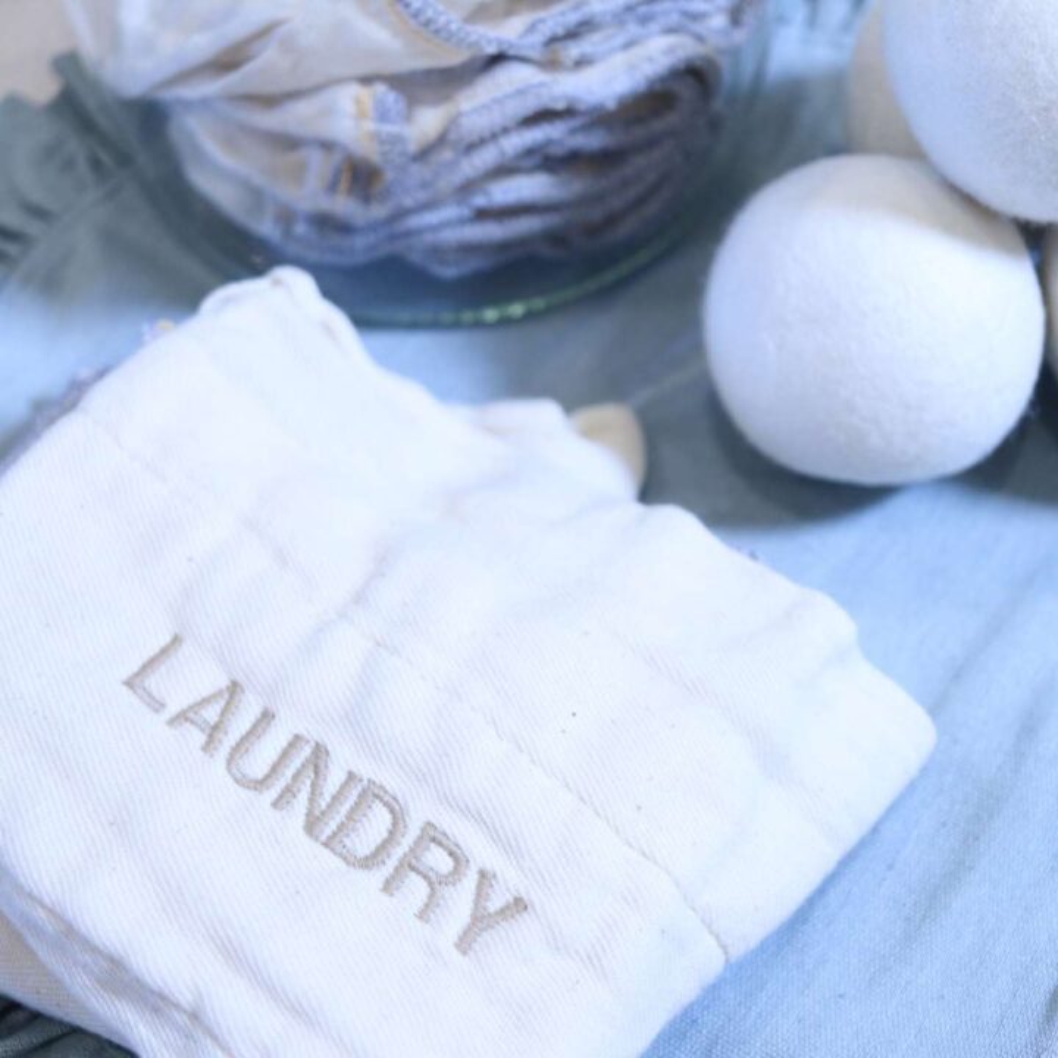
Q1. Give me the longest visible dimension of the embroidered lettering near (328, 808).
A1. roughly 78 mm

Q2. Depth of the embroidered lettering near (328, 808) from the viewer?
A2. roughly 404 mm

Q3. how far away is the white wool dryer ball near (872, 322) from the camera in this shot
A3. roughly 457 mm

Q4. Would the white wool dryer ball near (872, 322) make it through a 100 mm-wide passage?
A4. yes

Q5. Between the white wool dryer ball near (872, 322) and the embroidered lettering near (328, 808), what's the distance?
A5. roughly 146 mm

